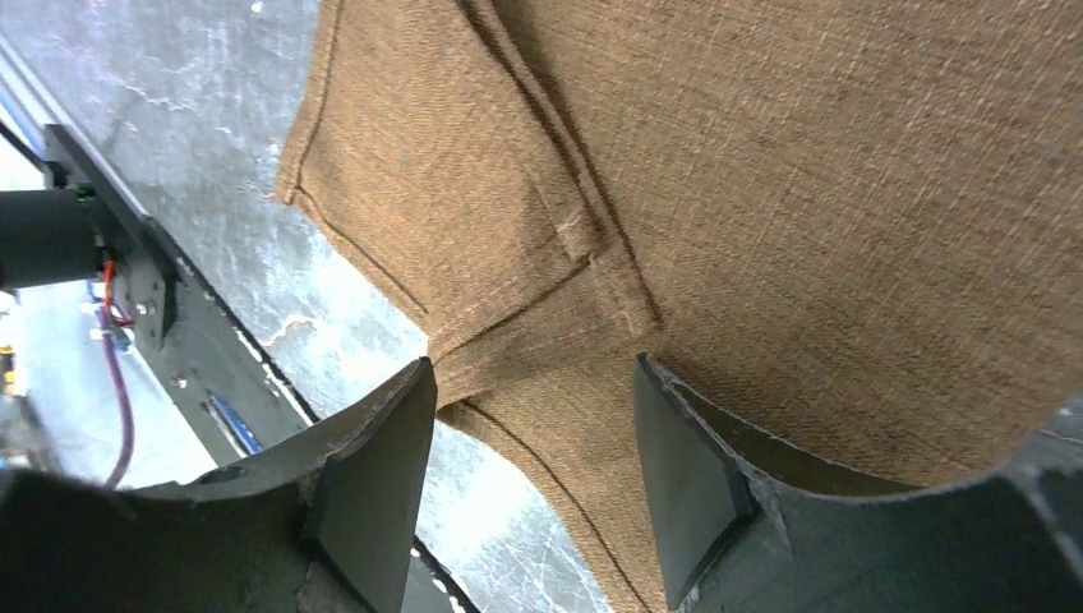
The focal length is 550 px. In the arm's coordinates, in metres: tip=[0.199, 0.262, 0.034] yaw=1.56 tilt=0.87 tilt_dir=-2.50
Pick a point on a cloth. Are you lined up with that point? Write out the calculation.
Cloth: pixel (750, 188)
Where the gripper would land if it went straight down: (575, 350)
Error right in the picture: about 0.046 m
Error up in the picture: about 0.049 m
Picture right, in the arm's axes = (cos(yaw), sin(yaw)) = (cos(1.56), sin(1.56)) = (0.011, 1.000)
Picture up, in the arm's axes = (-sin(yaw), cos(yaw)) = (-1.000, 0.011)
Move = error right * picture right + error up * picture up = 0.046 * (0.011, 1.000) + 0.049 * (-1.000, 0.011) = (-0.048, 0.047) m
Target = tip + move = (0.199, 0.262) + (-0.048, 0.047) = (0.151, 0.309) m
Distance to move = sqrt((-0.048)^2 + 0.047^2) = 0.067 m
Lined up (within 0.02 m)? 0.067 >= 0.02, so no
